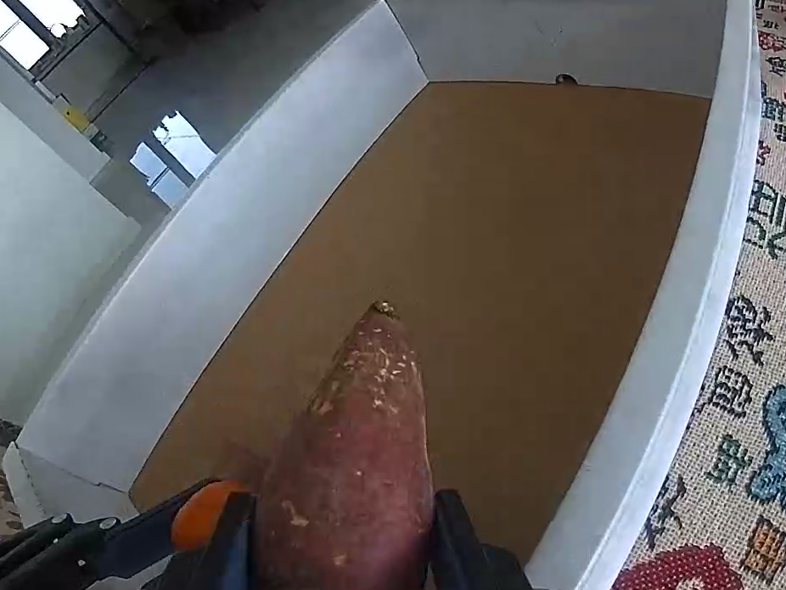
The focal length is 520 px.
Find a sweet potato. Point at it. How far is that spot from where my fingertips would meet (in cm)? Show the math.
Where the fingertips would meet: pixel (343, 515), depth ≈ 12.9 cm
Sweet potato: pixel (350, 519), depth ≈ 10.3 cm
Forward = object depth - fingertip depth = 10.3 - 12.9 = -2.6 cm
Right of the fingertips ≈ 0.1 cm
Down from the fingertips ≈ -0.7 cm
Straight-line distance = sqrt(forward^2 + right^2 + down^2) = sqrt((-2.6)^2 + 0.1^2 + (-0.7)^2) = 2.7 cm
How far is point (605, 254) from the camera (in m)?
0.252
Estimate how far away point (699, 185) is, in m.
0.138
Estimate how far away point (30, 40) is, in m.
3.528
